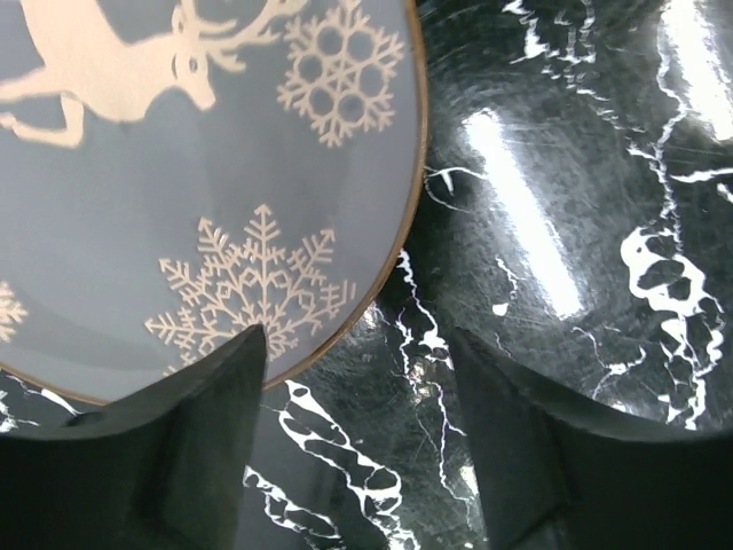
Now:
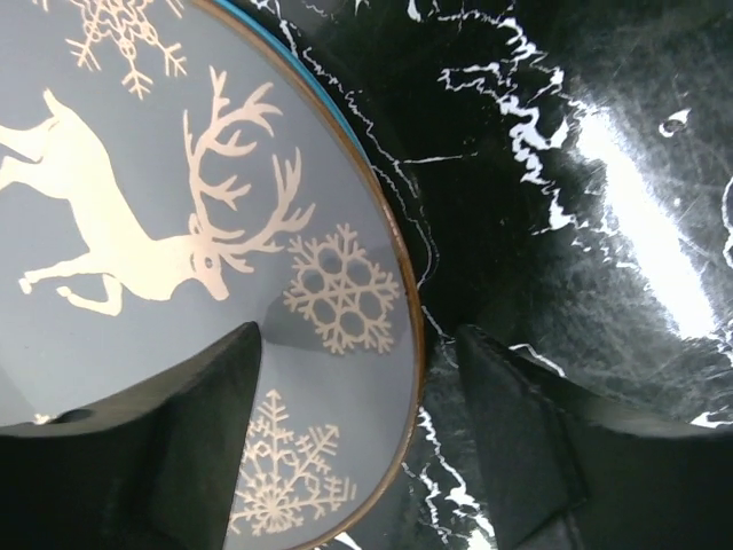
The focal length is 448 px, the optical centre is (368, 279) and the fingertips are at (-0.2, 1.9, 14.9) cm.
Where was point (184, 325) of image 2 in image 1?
[161, 149]
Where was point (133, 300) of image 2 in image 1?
[98, 124]
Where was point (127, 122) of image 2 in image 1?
out of view
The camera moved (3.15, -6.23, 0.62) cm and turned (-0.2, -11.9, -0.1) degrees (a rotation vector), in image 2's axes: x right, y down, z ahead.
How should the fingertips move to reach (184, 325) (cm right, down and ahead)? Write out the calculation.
Match in image 1: (161, 149)
Lens distortion: small
Without the rotation = (161, 149) rotated by (0.2, 11.9, 0.1) degrees = (265, 156)
Shift in y = 156 - 325 = -169 px
Pixels from centre = 156 - 279 = -123 px
Depth = (focal length · move down - pixels from centre · move ahead) / shift = (448 · (-6.23) - (-123) · 0.62) / (-169) = (-2791.04 - (-76.26)) / (-169) = -2714.78 / (-169) = 16.1 cm
Right of the camera = (x - centre x) · depth / focal length = (184 - 368) · 16.1 / 448 = -6.6 cm
Down from the camera = (y - centre y) · depth / focal length = (325 - 279) · 16.1 / 448 = 1.7 cm
Offset = (right, down, depth) - fingertips = (-6.6, 1.7, 16.1) - (-0.2, 1.9, 14.9) = (-6.4, -0.2, 1.2) cm
Would closing now pinch that exact spot? no
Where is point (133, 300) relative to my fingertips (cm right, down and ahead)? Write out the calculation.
Match in image 1: (98, 124)
Lens distortion: small
Without the rotation = (98, 124) rotated by (0.2, 11.9, 0.1) degrees = (212, 136)
Shift in y = 136 - 300 = -164 px
Pixels from centre = 136 - 279 = -143 px
Depth = (focal length · move down - pixels from centre · move ahead) / shift = (448 · (-6.23) - (-143) · 0.62) / (-164) = (-2791.04 - (-88.66)) / (-164) = -2702.38 / (-164) = 16.5 cm
Right of the camera = (x - centre x) · depth / focal length = (133 - 368) · 16.5 / 448 = -8.7 cm
Down from the camera = (y - centre y) · depth / focal length = (300 - 279) · 16.5 / 448 = 0.8 cm
Offset = (right, down, depth) - fingertips = (-8.7, 0.8, 16.5) - (-0.2, 1.9, 14.9) = (-8.5, -1.1, 1.6) cm
Would closing now pinch that exact spot? no
